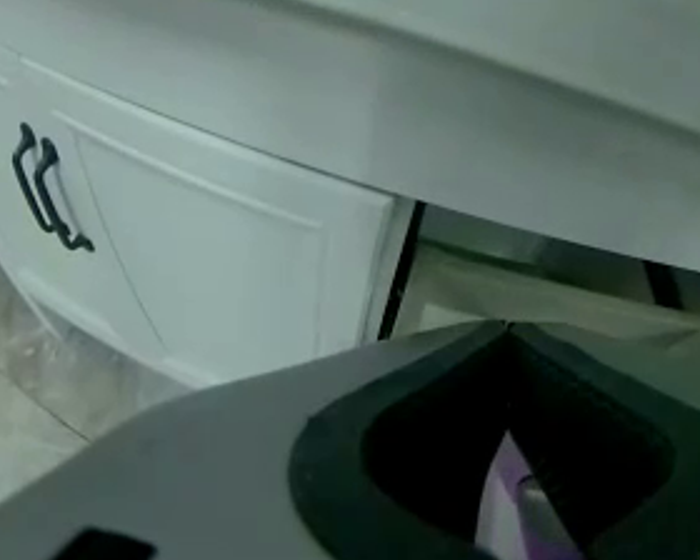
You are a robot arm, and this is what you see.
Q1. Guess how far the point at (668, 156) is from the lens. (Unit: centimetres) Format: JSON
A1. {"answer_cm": 11.4}

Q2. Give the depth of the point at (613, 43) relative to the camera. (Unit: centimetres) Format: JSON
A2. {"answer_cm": 6.7}

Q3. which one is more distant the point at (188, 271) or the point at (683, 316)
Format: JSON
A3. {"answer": "point at (188, 271)"}

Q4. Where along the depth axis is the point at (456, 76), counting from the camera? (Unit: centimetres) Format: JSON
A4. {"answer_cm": 12.4}

